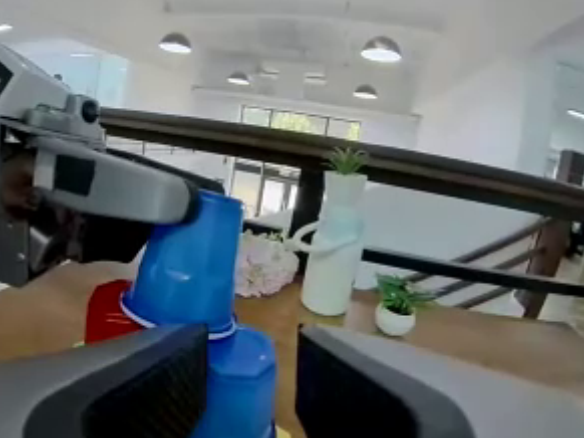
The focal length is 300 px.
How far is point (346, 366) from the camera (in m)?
0.078
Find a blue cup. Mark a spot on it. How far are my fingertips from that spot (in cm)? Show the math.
Where the fingertips would meet: at (229, 321), depth ≈ 10.7 cm
Blue cup: at (185, 284), depth ≈ 15.2 cm
Ahead = object depth - fingertip depth = 15.2 - 10.7 = 4.5 cm
Right of the fingertips ≈ -2.6 cm
Down from the fingertips ≈ 0.2 cm
Total distance = √(ahead² + right² + down²) = √(4.5² + (-2.6)² + 0.2²) = 5.2 cm
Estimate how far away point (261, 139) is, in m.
0.662
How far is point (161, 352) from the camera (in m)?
0.081
